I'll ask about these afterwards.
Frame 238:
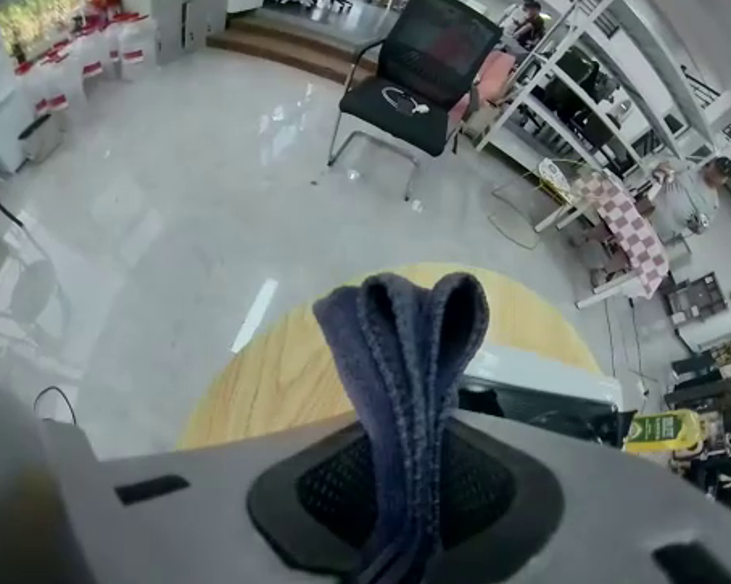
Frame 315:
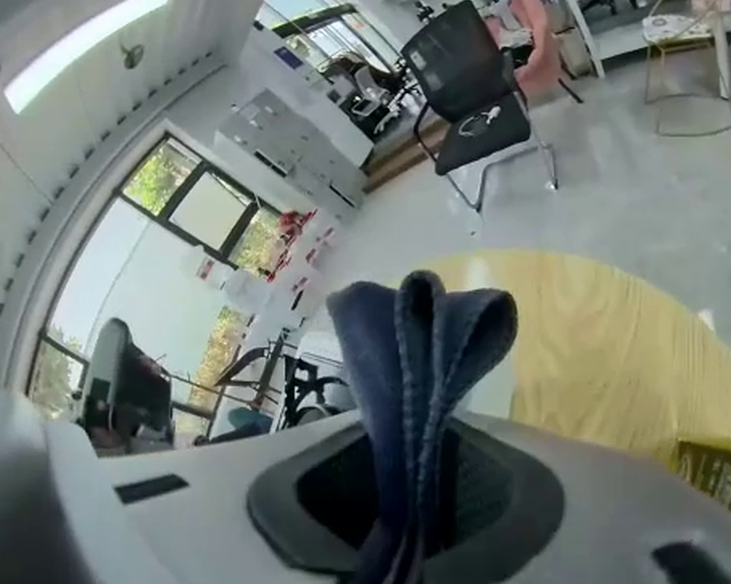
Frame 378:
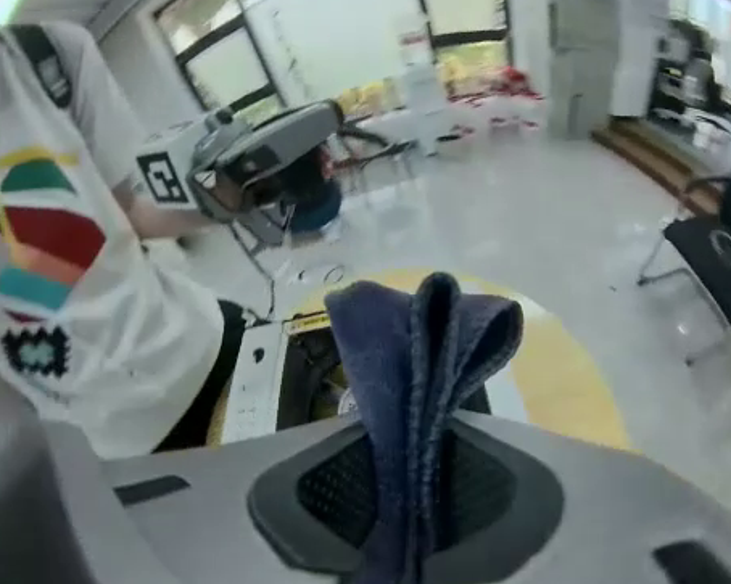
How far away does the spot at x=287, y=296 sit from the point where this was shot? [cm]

Close to 159.1 centimetres.

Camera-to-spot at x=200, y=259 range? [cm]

I'd say 238.7 centimetres.

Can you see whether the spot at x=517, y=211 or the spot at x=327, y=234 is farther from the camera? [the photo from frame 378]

The spot at x=327, y=234, it's more distant.

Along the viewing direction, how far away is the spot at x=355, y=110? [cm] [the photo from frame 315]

It's roughly 316.7 centimetres from the lens.

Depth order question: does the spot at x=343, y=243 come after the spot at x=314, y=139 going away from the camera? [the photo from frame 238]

no

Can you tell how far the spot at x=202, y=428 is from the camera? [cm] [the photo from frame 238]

That's 15.2 centimetres.

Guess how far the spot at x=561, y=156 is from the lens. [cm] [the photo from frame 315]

Estimated at 98.9 centimetres.

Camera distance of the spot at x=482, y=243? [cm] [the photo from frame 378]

The camera is 133.7 centimetres from the spot at x=482, y=243.

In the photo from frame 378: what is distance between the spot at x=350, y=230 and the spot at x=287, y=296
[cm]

~67.3 centimetres

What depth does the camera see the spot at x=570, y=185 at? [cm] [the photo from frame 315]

Close to 88.7 centimetres.

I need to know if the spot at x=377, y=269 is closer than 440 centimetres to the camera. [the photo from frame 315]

yes

